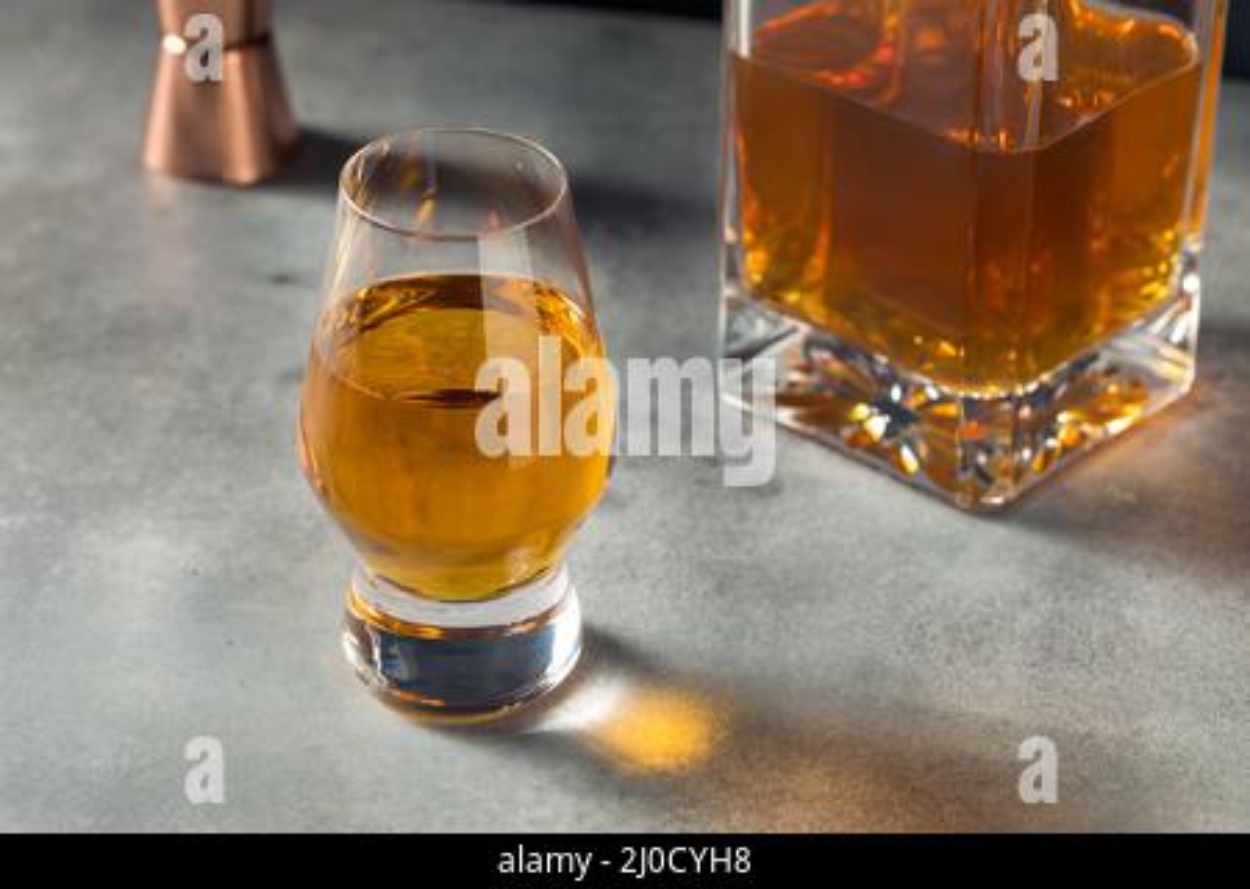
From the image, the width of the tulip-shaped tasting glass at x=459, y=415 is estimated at 6 centimetres.
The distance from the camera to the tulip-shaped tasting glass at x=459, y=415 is 72 centimetres.
